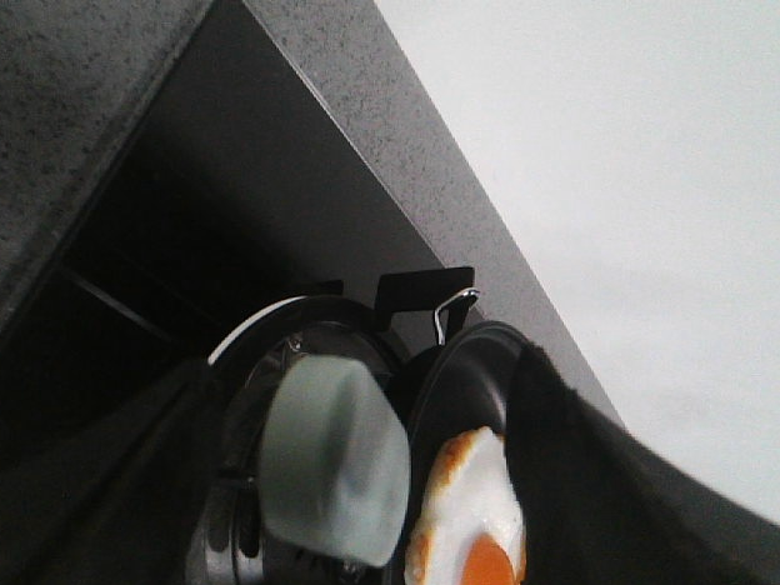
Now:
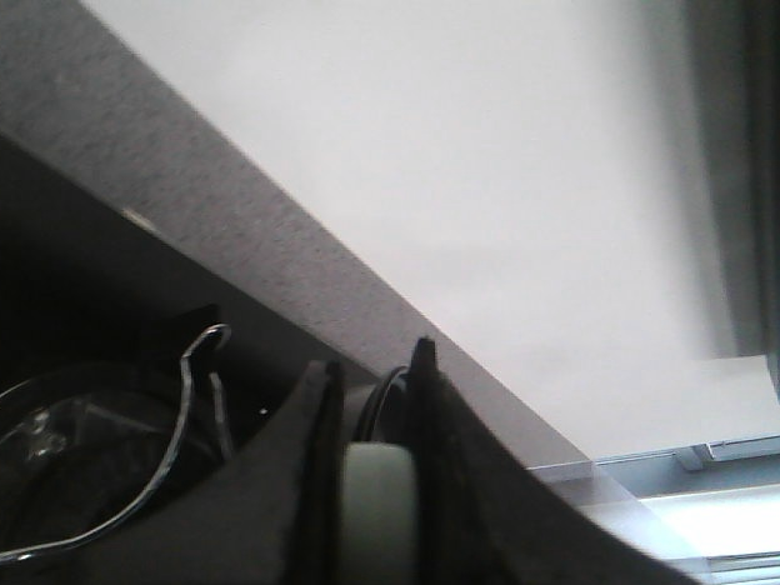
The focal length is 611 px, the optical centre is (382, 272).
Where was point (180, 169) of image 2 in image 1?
[406, 137]
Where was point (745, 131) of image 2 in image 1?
out of view
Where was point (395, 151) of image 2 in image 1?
[609, 153]
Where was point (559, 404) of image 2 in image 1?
[680, 456]
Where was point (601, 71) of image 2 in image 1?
out of view
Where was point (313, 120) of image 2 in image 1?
[536, 109]
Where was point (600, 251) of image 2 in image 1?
out of view
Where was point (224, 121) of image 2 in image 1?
[445, 100]
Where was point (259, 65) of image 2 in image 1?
[504, 46]
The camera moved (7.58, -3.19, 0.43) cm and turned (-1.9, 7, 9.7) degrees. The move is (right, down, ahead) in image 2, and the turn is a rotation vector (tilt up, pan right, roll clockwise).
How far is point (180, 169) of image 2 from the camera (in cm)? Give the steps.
In image 1: (406, 137)
Lens distortion: small
Without the rotation = (406, 137) rotated by (1.9, -7, -9.7) degrees = (306, 119)
Disparity in x = 306 − 180 = 126 px
Pixels from centre = 306 − 382 = -76 px
Depth = (focal length × move right − pixels from centre × move ahead) / disparity = (611 × 7.58 − (-76) × 0.43) / 126 = (4631.38 − (-32.68)) / 126 = 4664.06 / 126 = 37.0 cm
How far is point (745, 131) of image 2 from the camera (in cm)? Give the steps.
In image 1: out of view, so can't triangulate
Depth by eye ≈ 39.2 cm
